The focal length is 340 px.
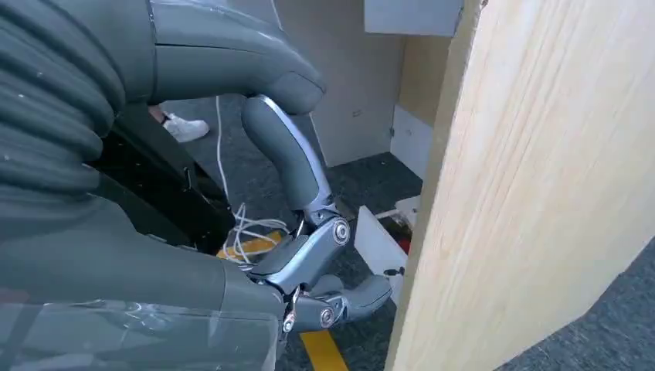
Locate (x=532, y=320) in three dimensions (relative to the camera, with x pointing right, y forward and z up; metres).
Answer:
(0.339, 0.548, -0.220)

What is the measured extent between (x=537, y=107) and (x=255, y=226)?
31.04 inches

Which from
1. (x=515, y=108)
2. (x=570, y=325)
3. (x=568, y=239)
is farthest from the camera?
(x=570, y=325)

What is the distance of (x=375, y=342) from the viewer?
2.282 ft

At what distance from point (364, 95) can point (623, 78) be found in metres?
0.860

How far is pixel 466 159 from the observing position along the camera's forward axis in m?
0.224

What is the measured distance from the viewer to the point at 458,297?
0.351 m

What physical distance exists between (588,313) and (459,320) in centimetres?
57.3

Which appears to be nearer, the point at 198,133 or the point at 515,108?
the point at 515,108

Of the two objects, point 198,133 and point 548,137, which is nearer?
point 548,137

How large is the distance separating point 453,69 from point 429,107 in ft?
2.964

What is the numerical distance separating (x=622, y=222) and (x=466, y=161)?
40.3 cm

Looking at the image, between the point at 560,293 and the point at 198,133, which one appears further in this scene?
the point at 198,133

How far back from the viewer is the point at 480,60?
0.181 metres

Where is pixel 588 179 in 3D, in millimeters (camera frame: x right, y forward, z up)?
(261, 332, 8)

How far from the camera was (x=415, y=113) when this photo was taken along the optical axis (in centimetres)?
109.3

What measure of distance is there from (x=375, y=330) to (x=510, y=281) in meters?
0.390

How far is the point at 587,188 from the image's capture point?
34.5cm

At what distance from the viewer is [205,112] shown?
1.422 metres

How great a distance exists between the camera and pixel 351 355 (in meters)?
0.673

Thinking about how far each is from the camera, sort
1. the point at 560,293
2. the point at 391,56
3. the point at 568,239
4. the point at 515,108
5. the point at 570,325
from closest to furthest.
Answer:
the point at 515,108, the point at 568,239, the point at 560,293, the point at 570,325, the point at 391,56

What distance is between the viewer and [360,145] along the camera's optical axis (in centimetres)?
119.8

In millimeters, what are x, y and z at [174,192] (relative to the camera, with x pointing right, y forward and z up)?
(-170, 370, -5)
